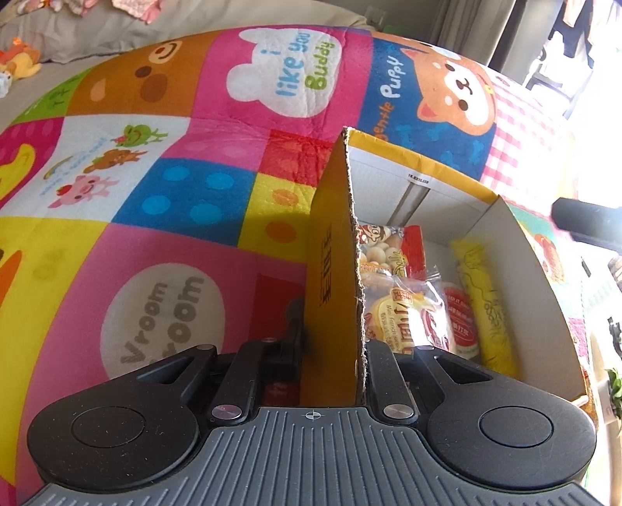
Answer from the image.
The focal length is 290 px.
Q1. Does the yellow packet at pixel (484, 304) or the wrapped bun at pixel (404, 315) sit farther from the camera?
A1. The yellow packet, by depth.

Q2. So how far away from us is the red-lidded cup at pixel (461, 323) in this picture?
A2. The depth is 19.0 cm.

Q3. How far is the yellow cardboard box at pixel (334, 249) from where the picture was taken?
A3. Somewhere near 12.7 cm.

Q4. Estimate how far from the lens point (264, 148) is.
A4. About 28.7 cm.

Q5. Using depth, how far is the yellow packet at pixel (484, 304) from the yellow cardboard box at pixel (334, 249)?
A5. approx 14.9 cm

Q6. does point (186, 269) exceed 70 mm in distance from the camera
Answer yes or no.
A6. Yes

